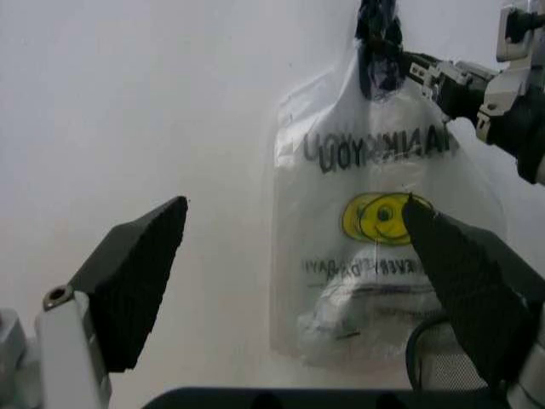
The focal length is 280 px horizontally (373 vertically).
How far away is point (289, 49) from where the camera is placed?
408mm

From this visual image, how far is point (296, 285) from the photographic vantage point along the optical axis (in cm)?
42.4

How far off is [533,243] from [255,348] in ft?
1.829

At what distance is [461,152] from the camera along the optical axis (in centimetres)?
39.5

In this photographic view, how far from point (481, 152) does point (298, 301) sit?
381mm

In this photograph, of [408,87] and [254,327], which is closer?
[408,87]

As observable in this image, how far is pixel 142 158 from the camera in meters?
0.403

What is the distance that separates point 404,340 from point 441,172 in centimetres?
20.1

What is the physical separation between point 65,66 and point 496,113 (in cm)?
52.2

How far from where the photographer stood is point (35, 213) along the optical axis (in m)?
0.393

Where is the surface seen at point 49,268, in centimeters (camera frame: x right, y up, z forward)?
(-33.2, -7.2, 40.9)

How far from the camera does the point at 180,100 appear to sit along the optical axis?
1.304 feet

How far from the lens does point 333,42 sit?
41.5 cm

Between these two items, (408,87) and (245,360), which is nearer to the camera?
(408,87)

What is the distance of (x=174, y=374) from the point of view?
464 millimetres

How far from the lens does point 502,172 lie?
49.6 cm

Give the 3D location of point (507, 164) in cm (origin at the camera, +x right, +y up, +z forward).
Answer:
(43.1, 5.5, 49.6)

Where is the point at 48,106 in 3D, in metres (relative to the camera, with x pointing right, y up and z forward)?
(-0.305, 0.102, 0.374)

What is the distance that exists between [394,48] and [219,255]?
345 millimetres

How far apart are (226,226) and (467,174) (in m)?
0.366
